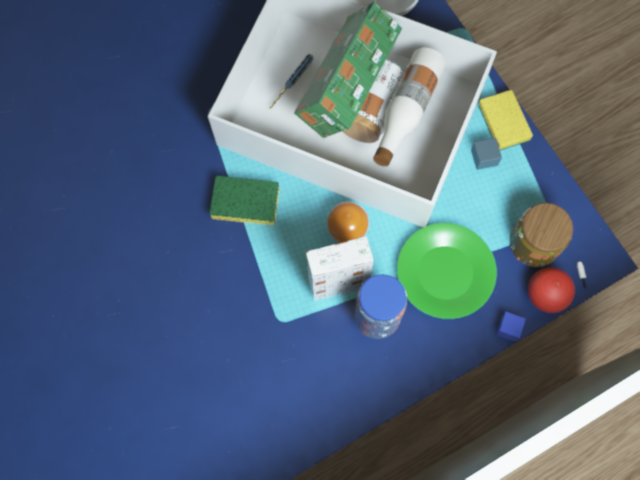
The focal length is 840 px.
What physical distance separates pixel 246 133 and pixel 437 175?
34.8cm

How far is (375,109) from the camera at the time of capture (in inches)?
56.62

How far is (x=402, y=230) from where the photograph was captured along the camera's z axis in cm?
146.6

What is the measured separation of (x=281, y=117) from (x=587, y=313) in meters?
1.028

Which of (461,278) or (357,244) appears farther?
(461,278)

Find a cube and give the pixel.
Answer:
(510, 326)

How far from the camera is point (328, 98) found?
1.330m

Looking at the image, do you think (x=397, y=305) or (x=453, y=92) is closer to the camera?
(x=397, y=305)

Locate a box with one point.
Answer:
(348, 71)

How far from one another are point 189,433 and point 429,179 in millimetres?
597

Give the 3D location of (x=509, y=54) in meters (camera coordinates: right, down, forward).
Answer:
(0.523, -0.512, 2.324)

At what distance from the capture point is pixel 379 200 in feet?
4.702

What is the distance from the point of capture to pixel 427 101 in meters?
1.432

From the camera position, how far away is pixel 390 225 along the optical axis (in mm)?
1469

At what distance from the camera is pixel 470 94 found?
1536 millimetres

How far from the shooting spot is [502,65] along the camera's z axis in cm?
231.5

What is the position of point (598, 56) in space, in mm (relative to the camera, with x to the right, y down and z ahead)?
(767, -505, 2320)

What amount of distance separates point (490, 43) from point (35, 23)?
126.0 cm

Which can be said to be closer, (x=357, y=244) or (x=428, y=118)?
(x=357, y=244)
